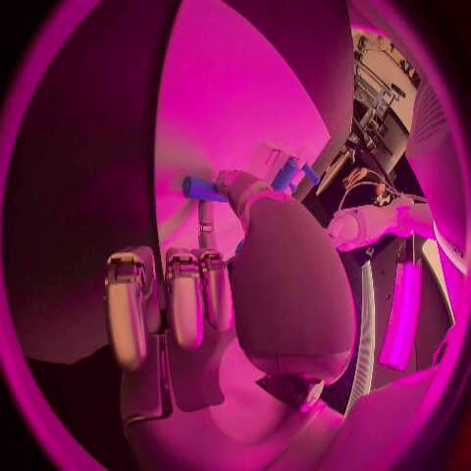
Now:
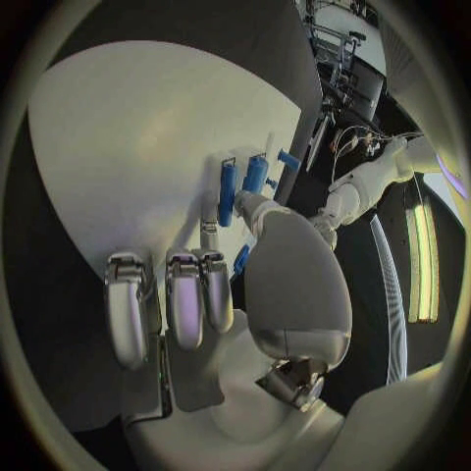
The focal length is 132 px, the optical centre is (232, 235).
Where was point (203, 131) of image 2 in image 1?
[268, 119]
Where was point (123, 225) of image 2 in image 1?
[194, 152]
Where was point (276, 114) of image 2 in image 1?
[312, 131]
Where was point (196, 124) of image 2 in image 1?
[266, 111]
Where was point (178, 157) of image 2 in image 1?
[248, 127]
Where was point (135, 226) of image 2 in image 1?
[201, 159]
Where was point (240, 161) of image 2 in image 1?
[282, 155]
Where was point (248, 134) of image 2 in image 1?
[290, 138]
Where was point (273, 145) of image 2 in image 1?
[302, 155]
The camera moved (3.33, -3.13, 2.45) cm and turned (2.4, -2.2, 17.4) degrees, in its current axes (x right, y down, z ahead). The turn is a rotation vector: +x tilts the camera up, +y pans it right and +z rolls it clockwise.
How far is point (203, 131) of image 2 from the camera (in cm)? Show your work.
In image 1: (268, 119)
Lens distortion: too large to triangulate
Depth ≈ 8.8 cm
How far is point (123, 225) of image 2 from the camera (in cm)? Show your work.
In image 1: (194, 152)
Lens distortion: too large to triangulate
Depth ≈ 6.9 cm
